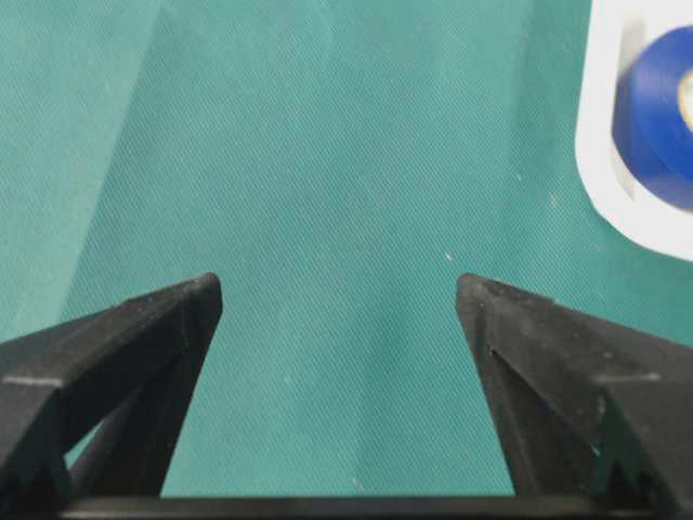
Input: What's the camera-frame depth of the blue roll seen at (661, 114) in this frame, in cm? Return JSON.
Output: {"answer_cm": 27}
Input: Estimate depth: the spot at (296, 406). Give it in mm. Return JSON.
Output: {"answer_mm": 236}
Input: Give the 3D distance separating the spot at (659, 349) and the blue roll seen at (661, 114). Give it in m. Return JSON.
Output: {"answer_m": 0.20}
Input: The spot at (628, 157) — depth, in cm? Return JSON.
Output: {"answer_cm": 28}
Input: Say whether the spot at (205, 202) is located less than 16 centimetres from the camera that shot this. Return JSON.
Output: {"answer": false}
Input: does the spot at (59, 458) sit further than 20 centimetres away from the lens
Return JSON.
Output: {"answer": false}
